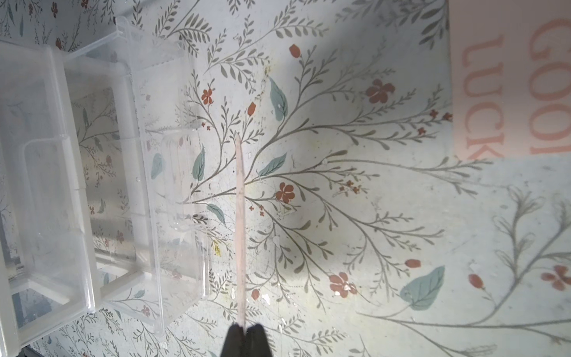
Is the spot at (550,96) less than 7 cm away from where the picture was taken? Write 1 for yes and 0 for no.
0
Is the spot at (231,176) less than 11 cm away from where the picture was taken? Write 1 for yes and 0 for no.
0
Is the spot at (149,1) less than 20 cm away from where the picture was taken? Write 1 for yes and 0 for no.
0
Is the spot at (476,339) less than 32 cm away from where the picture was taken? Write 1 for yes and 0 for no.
1
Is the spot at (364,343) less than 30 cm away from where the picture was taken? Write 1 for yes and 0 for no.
1
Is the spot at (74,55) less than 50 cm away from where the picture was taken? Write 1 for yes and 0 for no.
1
